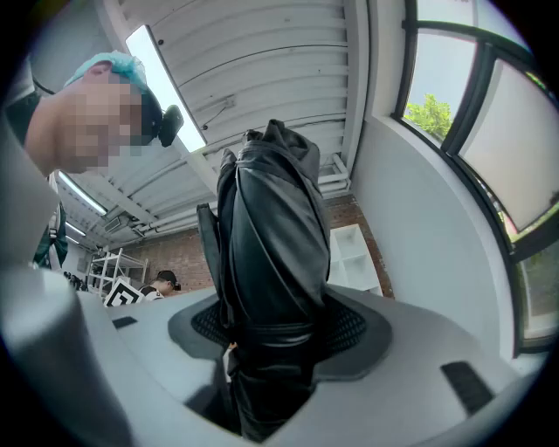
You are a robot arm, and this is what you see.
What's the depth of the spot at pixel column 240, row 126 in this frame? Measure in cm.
121.9 centimetres
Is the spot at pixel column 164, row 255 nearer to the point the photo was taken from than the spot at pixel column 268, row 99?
No
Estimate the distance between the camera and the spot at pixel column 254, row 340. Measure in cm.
7.3 centimetres
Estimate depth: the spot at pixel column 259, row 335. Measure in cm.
7.3 centimetres
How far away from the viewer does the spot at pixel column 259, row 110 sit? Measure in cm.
111.0 centimetres
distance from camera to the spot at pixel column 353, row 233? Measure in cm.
136.4 centimetres
